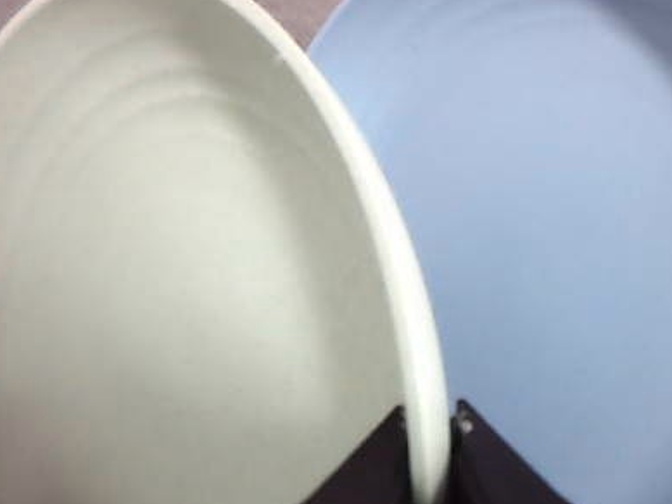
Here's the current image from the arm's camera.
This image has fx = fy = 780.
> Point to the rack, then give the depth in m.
I can't answer that: there isn't a rack in the photo.
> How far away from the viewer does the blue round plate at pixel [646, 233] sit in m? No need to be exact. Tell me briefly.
Around 0.20 meters.
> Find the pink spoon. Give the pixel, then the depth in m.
I can't see the pink spoon here.
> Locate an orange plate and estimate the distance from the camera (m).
The camera can't see the orange plate from here.
